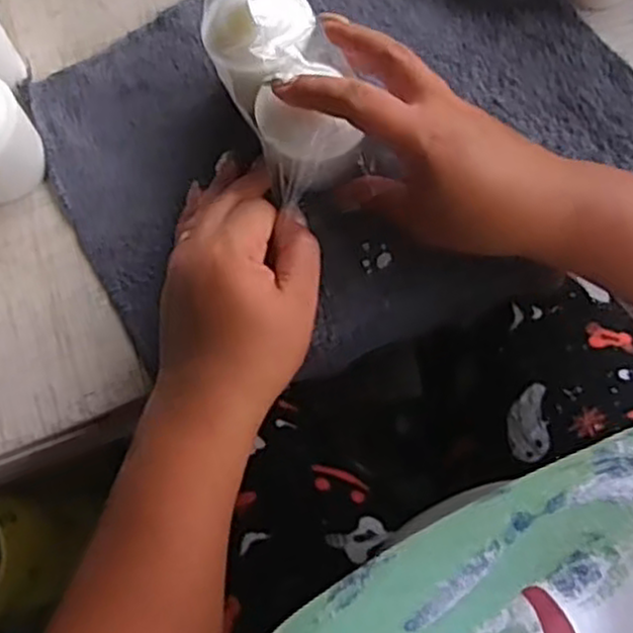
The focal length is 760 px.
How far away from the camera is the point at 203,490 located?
35.0cm

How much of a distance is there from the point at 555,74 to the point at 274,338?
0.228m

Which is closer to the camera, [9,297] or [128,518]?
[128,518]

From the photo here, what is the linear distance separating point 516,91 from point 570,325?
19.7cm

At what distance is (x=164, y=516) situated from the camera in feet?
1.131

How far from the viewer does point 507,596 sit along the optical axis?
272 millimetres

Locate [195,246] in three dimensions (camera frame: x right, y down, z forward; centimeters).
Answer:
(-5.6, -3.5, 36.0)

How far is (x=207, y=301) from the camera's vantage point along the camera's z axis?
1.143 feet

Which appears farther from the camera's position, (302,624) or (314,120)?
(314,120)

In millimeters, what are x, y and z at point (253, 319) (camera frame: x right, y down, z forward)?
(-28, -1, 350)

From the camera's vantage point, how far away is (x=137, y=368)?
410mm

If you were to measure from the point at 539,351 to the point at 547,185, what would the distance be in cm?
23.2

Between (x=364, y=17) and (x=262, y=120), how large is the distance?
0.413 ft

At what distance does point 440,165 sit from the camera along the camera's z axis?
0.337 metres

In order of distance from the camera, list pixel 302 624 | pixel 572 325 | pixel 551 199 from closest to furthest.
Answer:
pixel 302 624 < pixel 551 199 < pixel 572 325

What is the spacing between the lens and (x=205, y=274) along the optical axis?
350 mm

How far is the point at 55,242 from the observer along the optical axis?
0.428 meters

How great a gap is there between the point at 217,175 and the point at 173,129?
0.047 metres

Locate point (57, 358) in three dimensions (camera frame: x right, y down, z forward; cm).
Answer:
(-13.4, 1.8, 41.2)

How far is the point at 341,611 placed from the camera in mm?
290

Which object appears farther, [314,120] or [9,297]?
[9,297]

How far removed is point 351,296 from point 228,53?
14.2 cm

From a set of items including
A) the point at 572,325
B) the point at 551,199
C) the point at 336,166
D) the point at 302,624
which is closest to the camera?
the point at 302,624
